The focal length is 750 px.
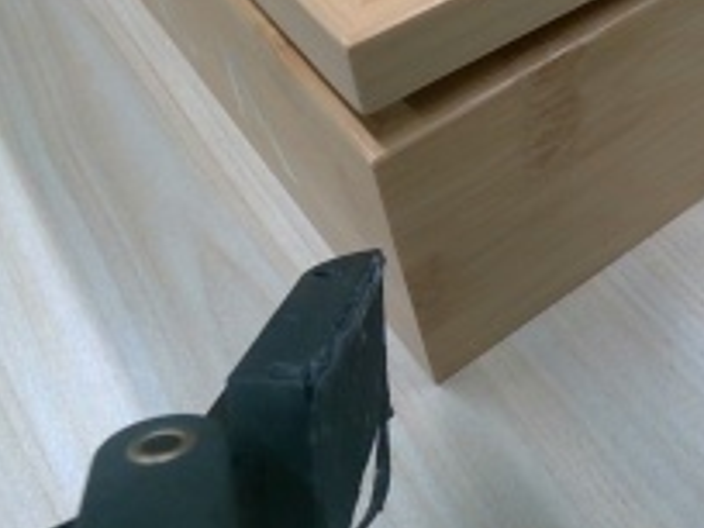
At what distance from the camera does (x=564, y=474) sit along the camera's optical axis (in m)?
0.14

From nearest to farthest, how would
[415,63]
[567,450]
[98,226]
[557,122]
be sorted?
[415,63] → [557,122] → [567,450] → [98,226]

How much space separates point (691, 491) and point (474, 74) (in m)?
0.09

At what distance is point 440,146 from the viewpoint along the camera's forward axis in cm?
10.5

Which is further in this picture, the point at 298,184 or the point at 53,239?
the point at 53,239

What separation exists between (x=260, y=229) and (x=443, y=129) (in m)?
0.10

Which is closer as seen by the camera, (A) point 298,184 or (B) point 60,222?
(A) point 298,184

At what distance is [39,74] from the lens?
0.789 ft

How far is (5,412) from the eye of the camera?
7.07 inches

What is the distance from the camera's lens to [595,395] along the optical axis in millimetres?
151

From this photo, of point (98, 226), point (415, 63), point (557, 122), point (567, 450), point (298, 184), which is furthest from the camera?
point (98, 226)

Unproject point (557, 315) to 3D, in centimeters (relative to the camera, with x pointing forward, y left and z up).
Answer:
(16.3, -4.6, -1.2)

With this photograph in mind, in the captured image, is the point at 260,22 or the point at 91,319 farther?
the point at 91,319

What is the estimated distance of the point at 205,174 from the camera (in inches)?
8.11

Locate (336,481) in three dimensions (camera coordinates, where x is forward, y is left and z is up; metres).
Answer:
(0.076, 0.001, -0.022)

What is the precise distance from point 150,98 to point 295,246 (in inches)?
2.82

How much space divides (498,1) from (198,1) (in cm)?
8.2

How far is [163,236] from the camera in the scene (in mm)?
197

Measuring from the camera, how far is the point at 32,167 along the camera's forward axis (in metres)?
0.22

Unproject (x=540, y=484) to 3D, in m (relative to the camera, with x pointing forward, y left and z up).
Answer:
(0.144, -0.037, -0.044)

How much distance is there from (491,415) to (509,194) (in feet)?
0.17

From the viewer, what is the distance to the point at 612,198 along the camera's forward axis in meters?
0.14

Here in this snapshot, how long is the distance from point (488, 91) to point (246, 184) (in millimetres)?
108
